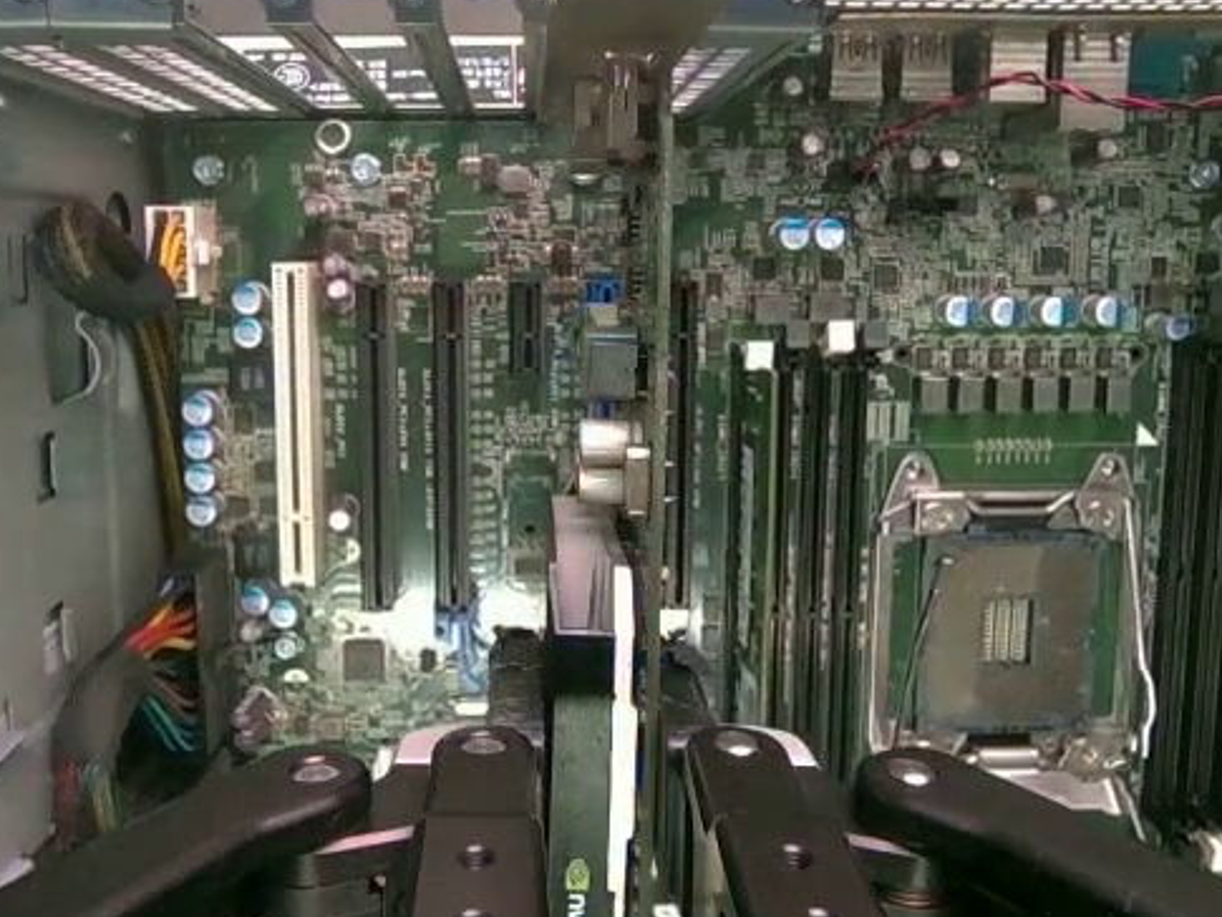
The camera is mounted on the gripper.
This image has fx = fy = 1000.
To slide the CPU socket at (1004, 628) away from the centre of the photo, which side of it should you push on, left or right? Left
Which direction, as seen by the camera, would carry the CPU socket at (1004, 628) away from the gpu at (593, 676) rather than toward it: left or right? Right
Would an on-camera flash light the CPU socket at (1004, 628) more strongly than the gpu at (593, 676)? No
